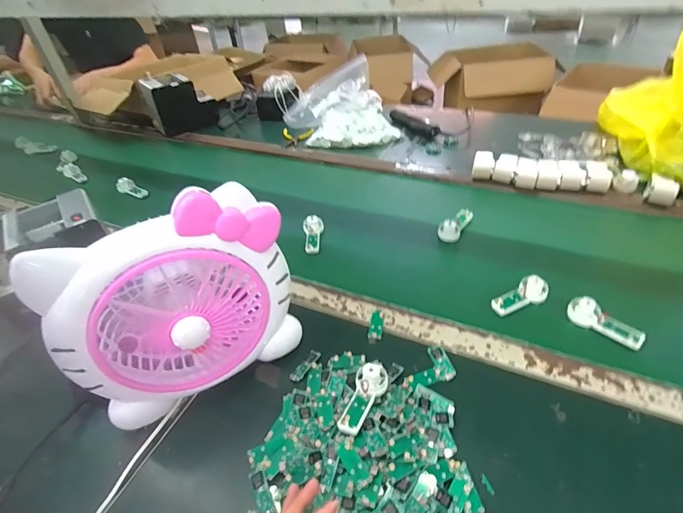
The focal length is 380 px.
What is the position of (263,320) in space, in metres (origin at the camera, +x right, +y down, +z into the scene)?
(-0.097, 0.080, 0.478)

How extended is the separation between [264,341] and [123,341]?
0.531ft

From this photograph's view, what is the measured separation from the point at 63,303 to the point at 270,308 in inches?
8.26

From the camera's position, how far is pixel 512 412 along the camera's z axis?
1.502 ft

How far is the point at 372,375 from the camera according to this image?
0.470 meters

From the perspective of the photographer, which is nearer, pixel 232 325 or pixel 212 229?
pixel 212 229

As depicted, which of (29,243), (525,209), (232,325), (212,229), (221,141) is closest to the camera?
(212,229)

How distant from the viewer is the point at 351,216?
75.4cm

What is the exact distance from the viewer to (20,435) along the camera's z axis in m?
0.485

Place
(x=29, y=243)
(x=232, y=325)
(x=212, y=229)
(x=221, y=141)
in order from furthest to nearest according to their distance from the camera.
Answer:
(x=221, y=141)
(x=29, y=243)
(x=232, y=325)
(x=212, y=229)

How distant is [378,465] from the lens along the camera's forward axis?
40.5cm

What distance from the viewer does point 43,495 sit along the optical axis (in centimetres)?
42.5

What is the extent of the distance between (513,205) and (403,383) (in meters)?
0.541

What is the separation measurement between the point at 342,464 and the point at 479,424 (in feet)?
0.548

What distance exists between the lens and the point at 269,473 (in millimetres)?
419

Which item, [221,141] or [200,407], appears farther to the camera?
[221,141]

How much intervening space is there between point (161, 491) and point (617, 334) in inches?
24.07

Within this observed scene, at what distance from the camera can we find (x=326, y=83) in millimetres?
1091

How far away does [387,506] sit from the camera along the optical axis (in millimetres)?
379

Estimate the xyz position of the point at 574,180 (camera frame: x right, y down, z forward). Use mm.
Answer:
(475, -156, 771)

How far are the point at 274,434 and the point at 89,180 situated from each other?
89.6 cm

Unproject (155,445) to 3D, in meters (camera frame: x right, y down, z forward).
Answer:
(-0.227, 0.230, 0.467)

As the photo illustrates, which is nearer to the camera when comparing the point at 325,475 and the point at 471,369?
the point at 325,475
